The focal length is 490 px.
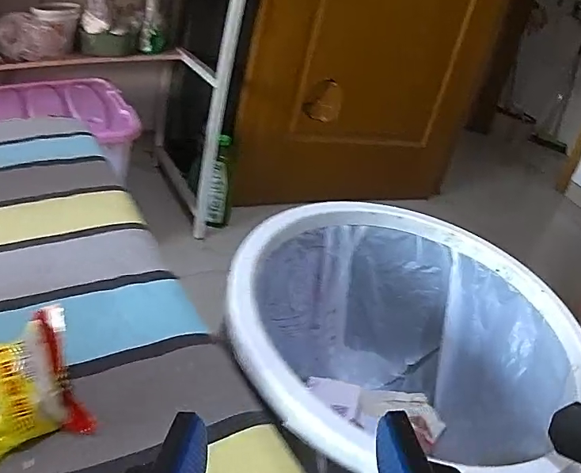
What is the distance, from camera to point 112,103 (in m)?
0.991

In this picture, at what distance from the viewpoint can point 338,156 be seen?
141.8cm

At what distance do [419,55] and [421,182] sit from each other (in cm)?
47.5

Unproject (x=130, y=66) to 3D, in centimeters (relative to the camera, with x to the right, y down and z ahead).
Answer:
(-42.8, -46.9, 121.3)

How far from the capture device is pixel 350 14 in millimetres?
1165

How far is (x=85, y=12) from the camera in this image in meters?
1.019

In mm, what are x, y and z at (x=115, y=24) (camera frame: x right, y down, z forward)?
(-417, -519, 1043)

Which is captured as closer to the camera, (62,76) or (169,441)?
(169,441)

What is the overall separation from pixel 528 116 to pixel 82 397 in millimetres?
3498

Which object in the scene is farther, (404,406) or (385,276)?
(385,276)

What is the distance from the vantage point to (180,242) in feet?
3.844

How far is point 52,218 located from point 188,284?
0.780m

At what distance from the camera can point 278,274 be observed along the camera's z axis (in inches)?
12.99

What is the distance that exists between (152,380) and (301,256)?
0.170 metres

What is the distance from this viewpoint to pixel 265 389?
0.692 ft

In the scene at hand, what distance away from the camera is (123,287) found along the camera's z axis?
0.246 m

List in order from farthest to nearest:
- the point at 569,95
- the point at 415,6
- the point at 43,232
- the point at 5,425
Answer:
the point at 569,95, the point at 415,6, the point at 43,232, the point at 5,425

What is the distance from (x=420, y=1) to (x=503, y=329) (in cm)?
115.9

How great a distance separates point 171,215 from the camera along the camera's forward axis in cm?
126.3

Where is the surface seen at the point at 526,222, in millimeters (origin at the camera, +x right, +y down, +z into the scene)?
(981, -80, 1864)

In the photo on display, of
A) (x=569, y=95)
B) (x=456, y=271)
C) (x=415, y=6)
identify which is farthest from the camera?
(x=569, y=95)

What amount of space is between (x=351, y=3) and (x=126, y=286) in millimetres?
1123

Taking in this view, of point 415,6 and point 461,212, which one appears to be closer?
point 415,6
